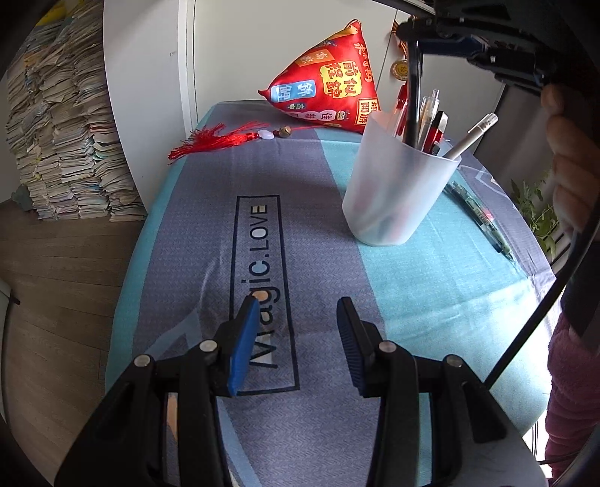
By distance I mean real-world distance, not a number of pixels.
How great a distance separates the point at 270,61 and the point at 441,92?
546 millimetres

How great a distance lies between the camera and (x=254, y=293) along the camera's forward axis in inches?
5.85

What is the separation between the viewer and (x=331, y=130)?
317 millimetres

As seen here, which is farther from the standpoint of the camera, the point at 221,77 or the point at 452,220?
the point at 221,77

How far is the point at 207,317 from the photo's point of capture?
0.131 m

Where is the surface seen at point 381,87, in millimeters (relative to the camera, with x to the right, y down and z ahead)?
(237, -464, 534)

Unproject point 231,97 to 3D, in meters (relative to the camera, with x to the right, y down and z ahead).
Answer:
(-0.194, -0.412, 0.527)

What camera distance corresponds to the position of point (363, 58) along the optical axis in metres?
0.239

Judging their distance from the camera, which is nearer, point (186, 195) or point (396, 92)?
point (186, 195)

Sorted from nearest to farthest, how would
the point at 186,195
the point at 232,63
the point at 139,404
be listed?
the point at 139,404 → the point at 186,195 → the point at 232,63

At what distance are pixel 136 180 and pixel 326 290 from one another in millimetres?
778

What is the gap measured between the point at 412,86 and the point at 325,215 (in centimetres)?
13.3

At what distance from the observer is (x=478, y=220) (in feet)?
0.787

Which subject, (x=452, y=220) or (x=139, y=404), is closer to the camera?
(x=139, y=404)

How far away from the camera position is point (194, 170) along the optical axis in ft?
0.720

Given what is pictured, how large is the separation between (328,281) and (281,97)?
23.0 centimetres

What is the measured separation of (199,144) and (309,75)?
16.4 cm

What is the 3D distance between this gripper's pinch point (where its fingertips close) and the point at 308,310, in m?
0.018

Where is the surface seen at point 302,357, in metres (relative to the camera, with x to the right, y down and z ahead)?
(0.000, 0.067, 0.125)

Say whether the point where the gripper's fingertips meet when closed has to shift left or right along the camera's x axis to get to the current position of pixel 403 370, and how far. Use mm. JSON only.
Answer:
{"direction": "right", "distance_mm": 33}

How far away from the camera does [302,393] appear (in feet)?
0.368

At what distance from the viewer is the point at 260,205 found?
0.657 ft

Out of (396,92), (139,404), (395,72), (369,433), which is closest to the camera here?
(139,404)

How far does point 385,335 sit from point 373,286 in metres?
0.039

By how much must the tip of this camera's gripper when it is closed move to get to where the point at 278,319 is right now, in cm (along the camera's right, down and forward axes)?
(-1.4, 1.2, 0.8)

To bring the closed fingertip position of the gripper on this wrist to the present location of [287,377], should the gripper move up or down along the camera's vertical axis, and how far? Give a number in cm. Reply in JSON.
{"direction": "down", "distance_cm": 4.2}

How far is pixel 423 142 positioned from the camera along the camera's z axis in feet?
0.499
